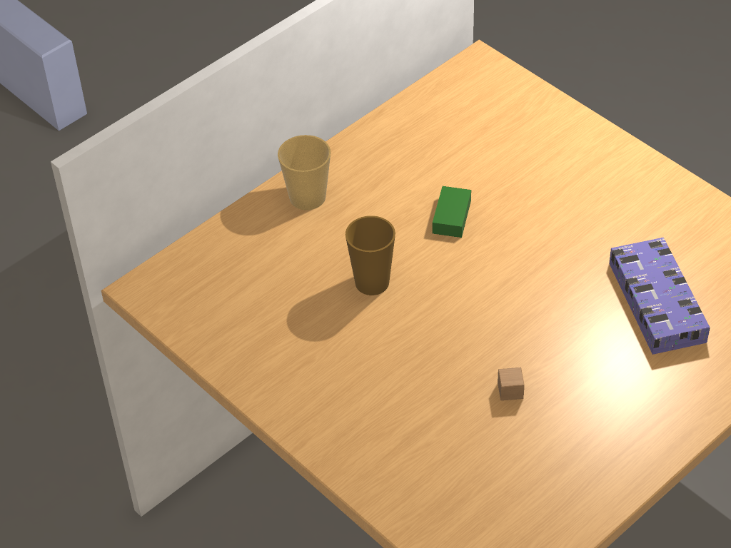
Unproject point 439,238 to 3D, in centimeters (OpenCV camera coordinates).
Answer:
(11.7, -5.6, 256.9)

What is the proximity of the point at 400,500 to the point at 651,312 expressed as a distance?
1.593 ft

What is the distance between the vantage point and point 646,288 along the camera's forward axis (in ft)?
7.996

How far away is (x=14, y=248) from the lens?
3.477 m

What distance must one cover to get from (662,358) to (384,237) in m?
0.456

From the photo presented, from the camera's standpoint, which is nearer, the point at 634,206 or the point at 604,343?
the point at 604,343

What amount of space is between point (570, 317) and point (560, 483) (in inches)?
11.99

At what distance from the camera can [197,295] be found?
2.504m

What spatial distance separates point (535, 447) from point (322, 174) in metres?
0.577

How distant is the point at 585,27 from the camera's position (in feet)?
12.851

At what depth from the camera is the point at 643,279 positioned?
2.450m

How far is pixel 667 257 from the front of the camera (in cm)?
247.8

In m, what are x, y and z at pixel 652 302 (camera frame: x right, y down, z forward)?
(0.429, 0.043, 2.418)

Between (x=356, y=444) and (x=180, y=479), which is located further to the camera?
(x=180, y=479)

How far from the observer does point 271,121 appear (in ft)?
8.646

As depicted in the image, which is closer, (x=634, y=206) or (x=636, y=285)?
(x=636, y=285)

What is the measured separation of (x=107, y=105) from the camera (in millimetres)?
3778
